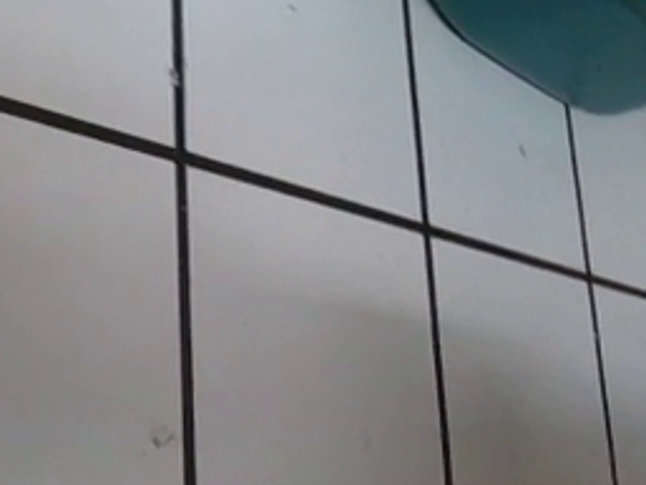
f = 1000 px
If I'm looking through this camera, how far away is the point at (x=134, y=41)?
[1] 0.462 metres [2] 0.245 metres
[2]
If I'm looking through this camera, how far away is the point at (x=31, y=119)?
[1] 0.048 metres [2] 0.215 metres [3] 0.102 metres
[2]
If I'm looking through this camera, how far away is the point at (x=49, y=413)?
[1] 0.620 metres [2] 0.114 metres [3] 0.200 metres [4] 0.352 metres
[3]
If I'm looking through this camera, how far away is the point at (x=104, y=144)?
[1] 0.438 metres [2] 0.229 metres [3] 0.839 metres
[2]
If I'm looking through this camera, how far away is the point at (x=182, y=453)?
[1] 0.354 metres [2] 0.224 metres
[2]
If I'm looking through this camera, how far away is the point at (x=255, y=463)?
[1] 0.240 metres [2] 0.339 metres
[1]
